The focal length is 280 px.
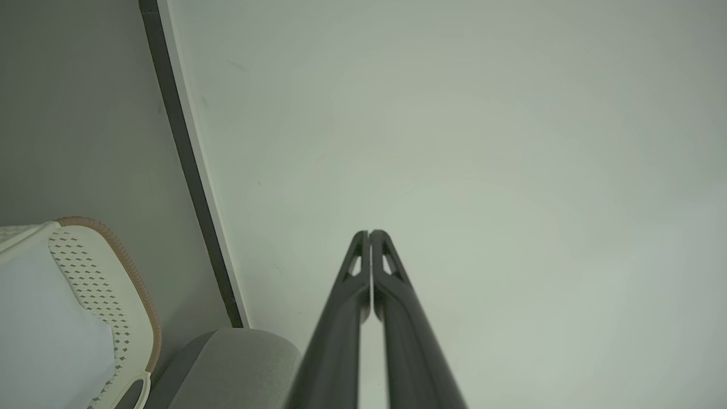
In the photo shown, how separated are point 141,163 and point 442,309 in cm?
92.5

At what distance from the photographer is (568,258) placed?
2.648ft

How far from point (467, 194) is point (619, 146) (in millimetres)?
372

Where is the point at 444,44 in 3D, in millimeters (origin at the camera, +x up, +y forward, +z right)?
(363, 576, 166)

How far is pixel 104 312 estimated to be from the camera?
0.434m

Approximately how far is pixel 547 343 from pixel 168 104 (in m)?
1.395

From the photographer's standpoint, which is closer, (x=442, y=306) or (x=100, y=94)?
(x=100, y=94)

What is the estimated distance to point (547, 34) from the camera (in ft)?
1.821

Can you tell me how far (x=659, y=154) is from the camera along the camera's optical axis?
0.649m

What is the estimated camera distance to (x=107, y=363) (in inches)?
16.76

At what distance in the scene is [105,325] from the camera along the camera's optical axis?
0.441 meters

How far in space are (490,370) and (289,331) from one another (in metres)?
0.790

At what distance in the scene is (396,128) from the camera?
0.661 meters

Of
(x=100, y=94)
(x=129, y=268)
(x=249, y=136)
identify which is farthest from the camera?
(x=249, y=136)

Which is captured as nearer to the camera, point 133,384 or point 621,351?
point 133,384

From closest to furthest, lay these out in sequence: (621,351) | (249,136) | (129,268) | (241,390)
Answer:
(129,268) < (241,390) < (249,136) < (621,351)

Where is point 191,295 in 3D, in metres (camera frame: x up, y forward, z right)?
(-0.223, 0.766, -0.489)

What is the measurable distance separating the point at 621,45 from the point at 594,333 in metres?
0.917

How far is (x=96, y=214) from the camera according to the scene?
0.486 m

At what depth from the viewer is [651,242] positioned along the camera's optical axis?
2.498 ft

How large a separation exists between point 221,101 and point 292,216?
33.2 centimetres

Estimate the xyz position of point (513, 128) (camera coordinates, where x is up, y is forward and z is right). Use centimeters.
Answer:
(20.6, 64.9, 34.8)

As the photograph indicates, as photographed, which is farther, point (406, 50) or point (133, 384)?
point (406, 50)
